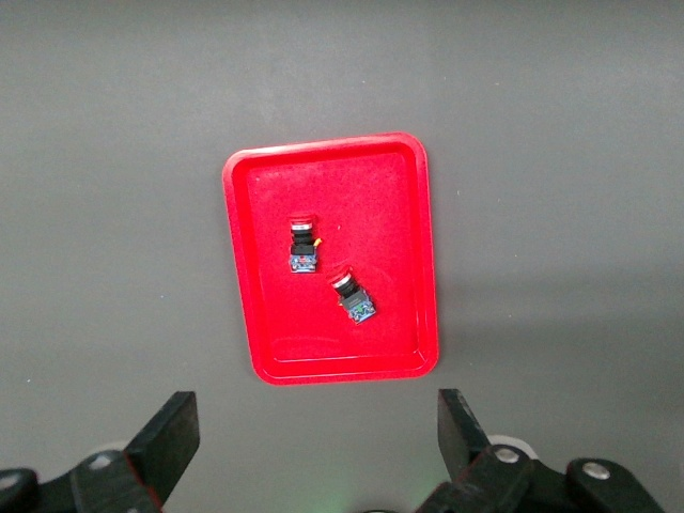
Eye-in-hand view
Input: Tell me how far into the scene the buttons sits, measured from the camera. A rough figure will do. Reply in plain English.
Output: Looks like 553 mm.
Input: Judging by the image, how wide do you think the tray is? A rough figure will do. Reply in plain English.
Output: It's about 269 mm across.
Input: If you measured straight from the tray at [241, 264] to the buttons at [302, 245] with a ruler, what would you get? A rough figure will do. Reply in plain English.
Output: 93 mm
